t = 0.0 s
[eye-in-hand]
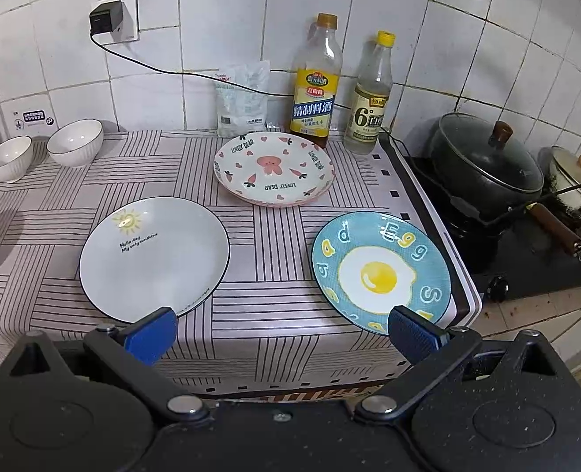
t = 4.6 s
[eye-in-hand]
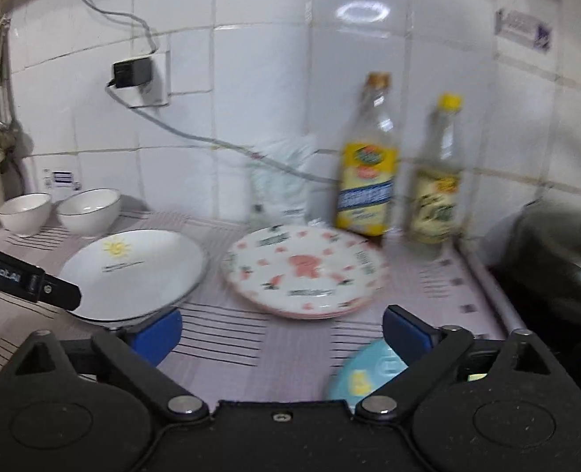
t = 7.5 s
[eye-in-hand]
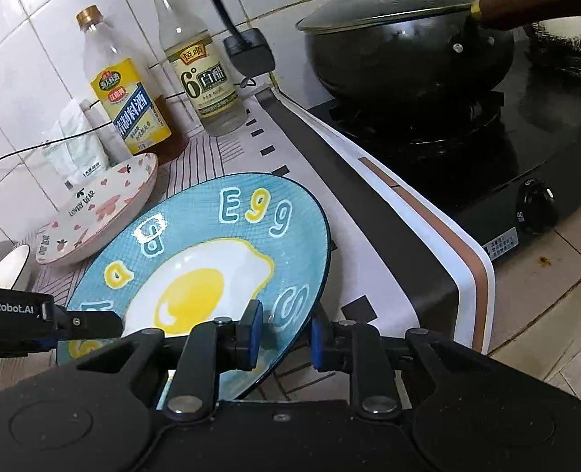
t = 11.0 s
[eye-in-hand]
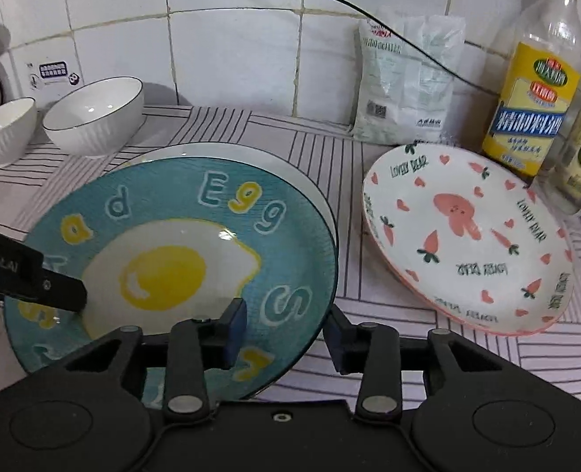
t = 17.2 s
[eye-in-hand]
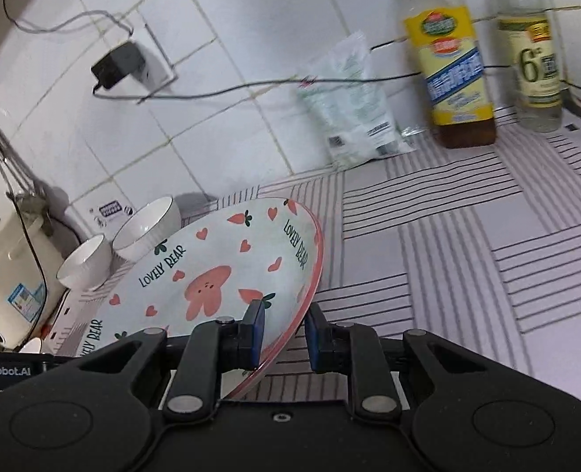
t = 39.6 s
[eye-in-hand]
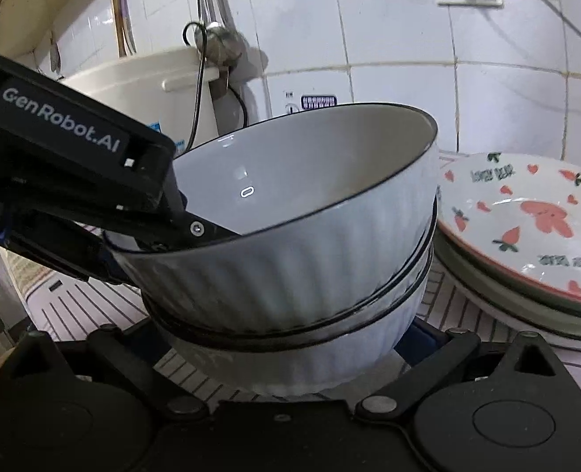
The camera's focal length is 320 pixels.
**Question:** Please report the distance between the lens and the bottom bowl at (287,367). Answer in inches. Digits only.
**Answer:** 3.3

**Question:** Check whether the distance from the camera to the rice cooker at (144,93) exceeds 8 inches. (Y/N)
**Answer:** Y

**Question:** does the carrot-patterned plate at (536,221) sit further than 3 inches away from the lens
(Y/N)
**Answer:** Y

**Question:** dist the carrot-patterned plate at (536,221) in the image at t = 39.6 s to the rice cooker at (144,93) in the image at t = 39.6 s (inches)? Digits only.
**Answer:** 17.6

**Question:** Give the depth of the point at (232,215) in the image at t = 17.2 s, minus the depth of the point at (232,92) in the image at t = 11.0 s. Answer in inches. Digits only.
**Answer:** -4.1

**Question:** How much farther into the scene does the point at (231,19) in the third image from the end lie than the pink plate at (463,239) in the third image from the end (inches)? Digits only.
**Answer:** 1.8

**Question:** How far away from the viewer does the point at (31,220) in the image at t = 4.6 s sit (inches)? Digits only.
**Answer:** 18.1

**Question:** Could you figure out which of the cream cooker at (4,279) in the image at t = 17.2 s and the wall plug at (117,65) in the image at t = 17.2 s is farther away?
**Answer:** cream cooker

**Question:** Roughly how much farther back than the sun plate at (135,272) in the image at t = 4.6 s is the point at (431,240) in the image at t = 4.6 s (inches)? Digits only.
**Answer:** 2.8

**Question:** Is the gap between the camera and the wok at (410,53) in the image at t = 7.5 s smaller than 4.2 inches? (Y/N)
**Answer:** N

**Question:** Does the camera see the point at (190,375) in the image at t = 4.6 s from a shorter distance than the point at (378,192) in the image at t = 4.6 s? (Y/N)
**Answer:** Y

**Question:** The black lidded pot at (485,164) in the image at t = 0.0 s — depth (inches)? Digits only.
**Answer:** 19.8

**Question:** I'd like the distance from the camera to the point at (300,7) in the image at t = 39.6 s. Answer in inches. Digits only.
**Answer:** 15.7

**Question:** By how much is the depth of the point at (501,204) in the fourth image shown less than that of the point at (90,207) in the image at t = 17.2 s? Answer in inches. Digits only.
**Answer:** 11.7

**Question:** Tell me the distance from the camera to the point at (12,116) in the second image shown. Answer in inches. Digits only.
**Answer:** 20.1

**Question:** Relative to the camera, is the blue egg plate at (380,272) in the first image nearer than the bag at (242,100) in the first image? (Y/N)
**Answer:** Y

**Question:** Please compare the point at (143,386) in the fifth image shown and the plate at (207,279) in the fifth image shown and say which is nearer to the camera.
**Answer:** point at (143,386) in the fifth image shown

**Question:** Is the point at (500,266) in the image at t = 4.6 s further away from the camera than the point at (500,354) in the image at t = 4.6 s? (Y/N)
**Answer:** Y

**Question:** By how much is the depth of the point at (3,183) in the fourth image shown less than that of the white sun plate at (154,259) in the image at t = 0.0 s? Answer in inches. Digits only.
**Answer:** 5.3

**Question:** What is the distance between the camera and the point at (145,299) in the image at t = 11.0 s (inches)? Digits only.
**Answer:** 6.8

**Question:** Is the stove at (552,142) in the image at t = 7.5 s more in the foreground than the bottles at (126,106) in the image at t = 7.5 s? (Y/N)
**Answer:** Y

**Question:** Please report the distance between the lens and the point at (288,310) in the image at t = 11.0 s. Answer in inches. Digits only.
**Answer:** 6.2

